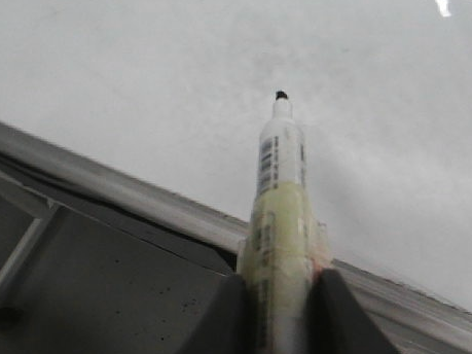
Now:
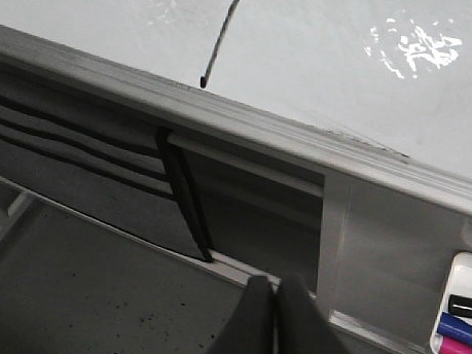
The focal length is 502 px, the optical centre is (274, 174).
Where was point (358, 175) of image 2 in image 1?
[422, 331]
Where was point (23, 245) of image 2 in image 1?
[65, 232]
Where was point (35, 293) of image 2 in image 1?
[81, 280]
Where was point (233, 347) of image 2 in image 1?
on the gripper
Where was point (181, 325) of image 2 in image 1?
hidden
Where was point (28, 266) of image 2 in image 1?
[72, 253]
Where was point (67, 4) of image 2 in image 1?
[83, 121]
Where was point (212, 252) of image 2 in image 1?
hidden
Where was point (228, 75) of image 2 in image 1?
hidden
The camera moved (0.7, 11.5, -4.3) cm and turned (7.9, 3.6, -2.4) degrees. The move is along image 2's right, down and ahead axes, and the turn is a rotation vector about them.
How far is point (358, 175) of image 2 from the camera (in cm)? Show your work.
Match in image 1: (422, 331)
Lens distortion: small
With the camera's turn undone = (422, 331) rotated by (-7.9, -3.6, 2.4) degrees = (387, 413)
Parallax in y = 413 − 175 = 238 px
Pixels from centre = 413 − 174 = 239 px
Depth = (focal length × move down − pixels from centre × move ahead) / parallax = (502 × 11.5 − 239 × (-4.3)) / 238 = (5773 − (-1027.7)) / 238 = 6800.7 / 238 = 28.6 cm
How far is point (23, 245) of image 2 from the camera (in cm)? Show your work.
Match in image 1: (65, 232)
Lens distortion: small
With the camera's turn undone = (65, 232) rotated by (-7.9, -3.6, 2.4) degrees = (17, 296)
Parallax in y = 296 − 245 = 51 px
Pixels from centre = 296 − 174 = 122 px
Depth = (focal length × move down − pixels from centre × move ahead) / parallax = (502 × 11.5 − 122 × (-4.3)) / 51 = (5773 − (-524.6)) / 51 = 6297.6 / 51 = 123.5 cm
